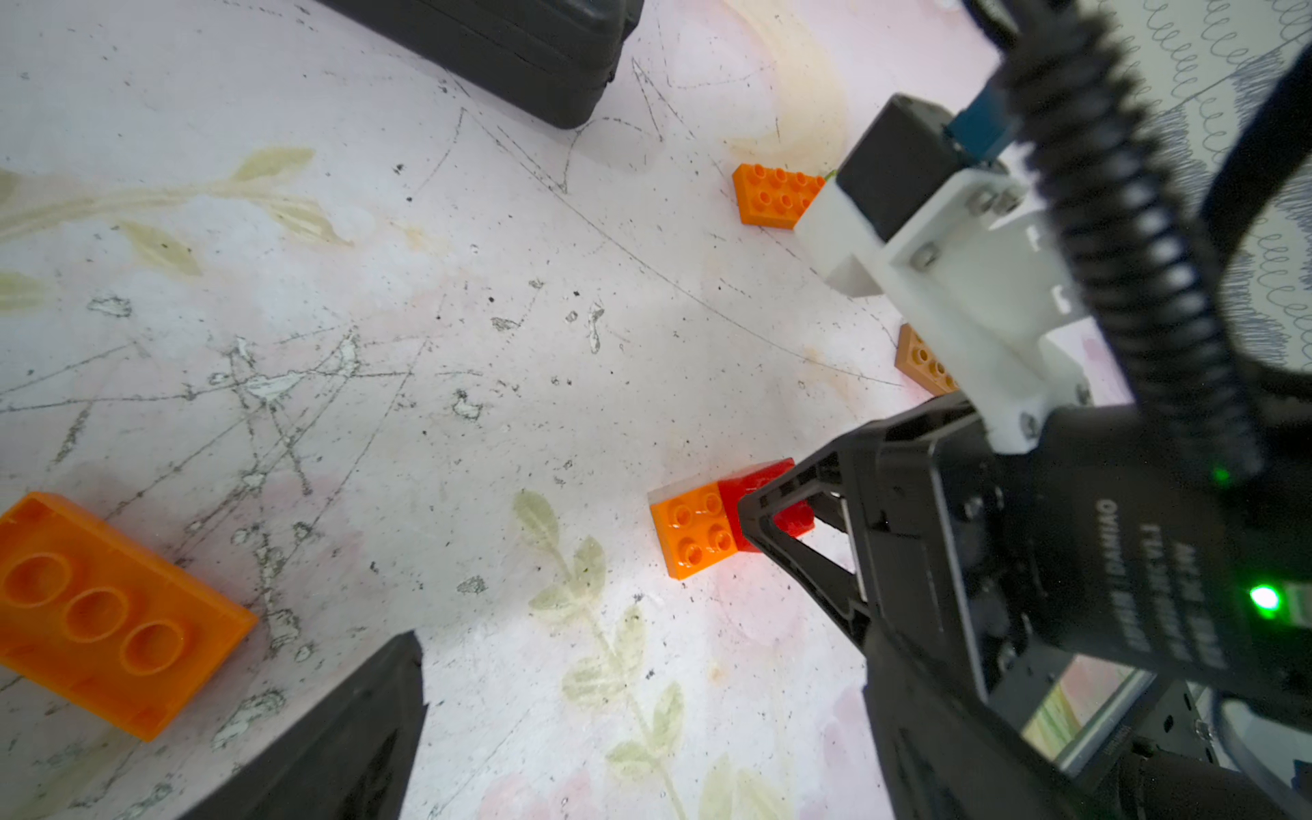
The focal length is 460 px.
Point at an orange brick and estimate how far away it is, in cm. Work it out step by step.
Position in the image: (776, 195)
Edge pixels: (772, 227), (780, 168)
Size in pixels = sqrt((780 - 772)^2 + (227 - 168)^2) = 60 px
True size ≈ 3.6 cm
Distance = focal length * true size / size in pixels = 460 * 3.6 / 60 = 27.6 cm
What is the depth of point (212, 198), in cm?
16.6
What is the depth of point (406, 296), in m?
0.19
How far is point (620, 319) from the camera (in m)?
0.22
